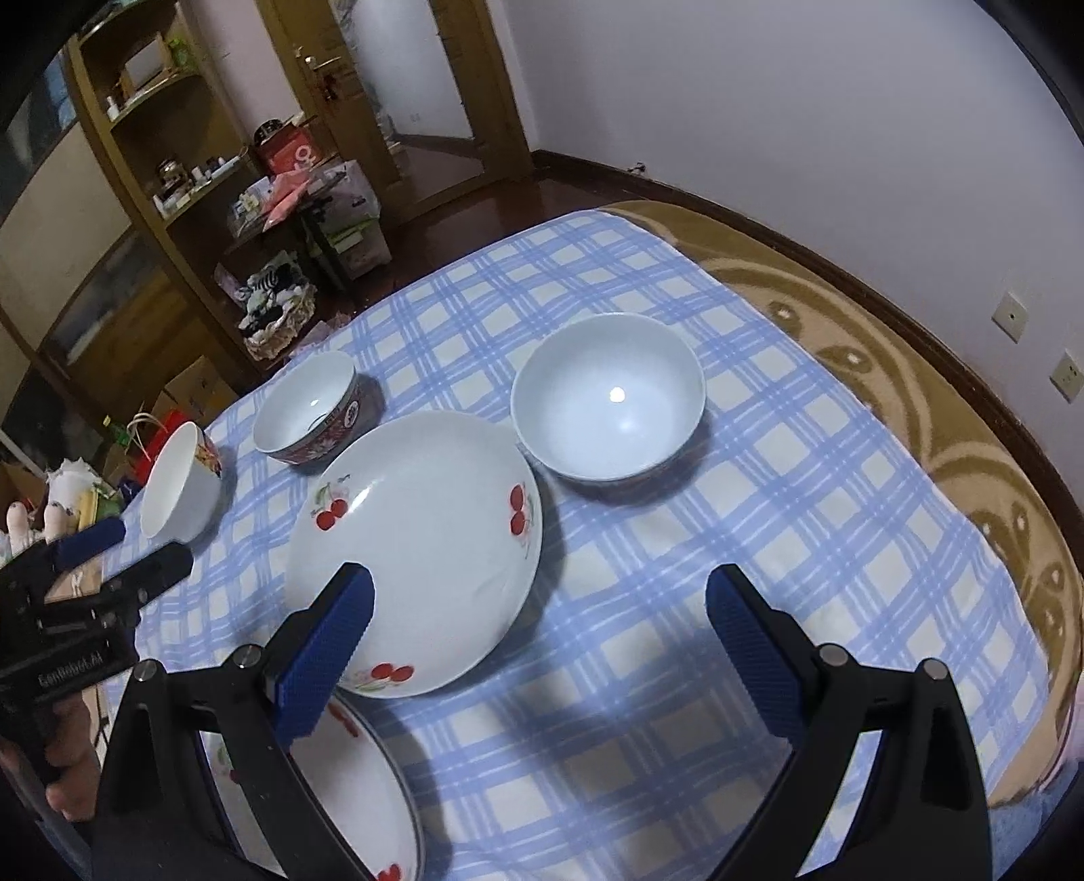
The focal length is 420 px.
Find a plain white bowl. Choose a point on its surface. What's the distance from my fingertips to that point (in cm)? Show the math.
Where the fingertips would meet: pixel (544, 565), depth ~ 12.9 cm
Plain white bowl: pixel (608, 399), depth ~ 26.6 cm
Ahead = object depth - fingertip depth = 26.6 - 12.9 = 13.7 cm
Right of the fingertips ~ 4.2 cm
Down from the fingertips ~ -6.9 cm
Straight-line distance = sqrt(ahead**2 + right**2 + down**2) = sqrt(13.7**2 + 4.2**2 + (-6.9)**2) = 15.9 cm
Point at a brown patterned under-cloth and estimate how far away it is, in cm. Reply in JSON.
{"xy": [886, 374], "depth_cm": 25.5}
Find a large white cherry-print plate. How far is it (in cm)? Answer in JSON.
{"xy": [431, 500], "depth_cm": 27.1}
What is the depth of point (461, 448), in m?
0.272
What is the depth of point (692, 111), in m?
0.897
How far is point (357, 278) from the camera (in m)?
1.453
